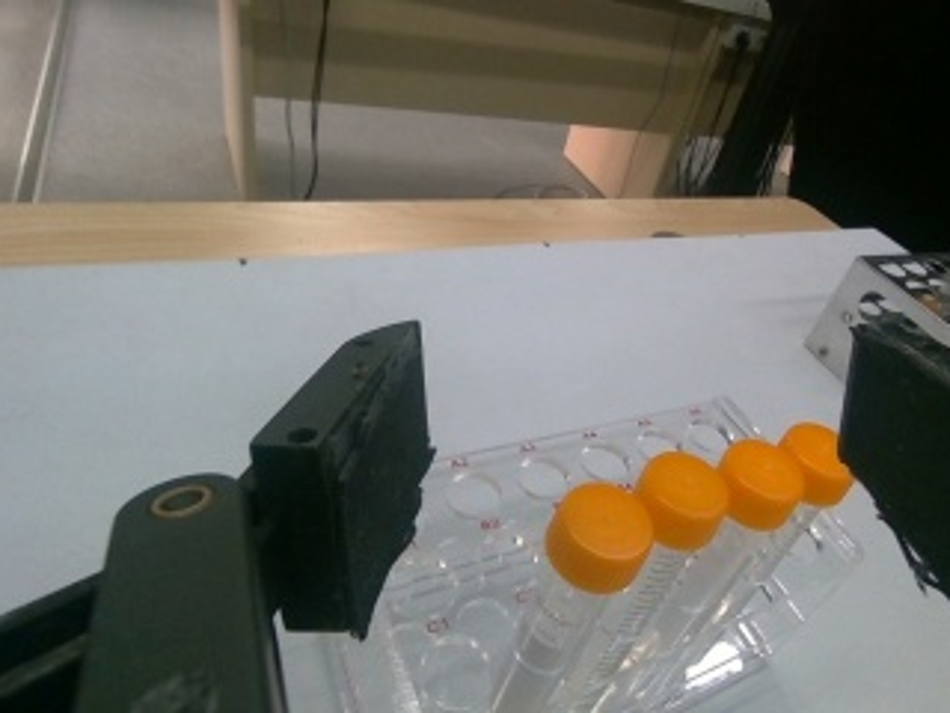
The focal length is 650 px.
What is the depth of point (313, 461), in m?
0.066
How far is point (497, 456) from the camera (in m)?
0.207
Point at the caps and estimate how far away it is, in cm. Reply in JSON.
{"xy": [684, 497], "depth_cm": 14.2}
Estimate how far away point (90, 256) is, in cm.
36.2
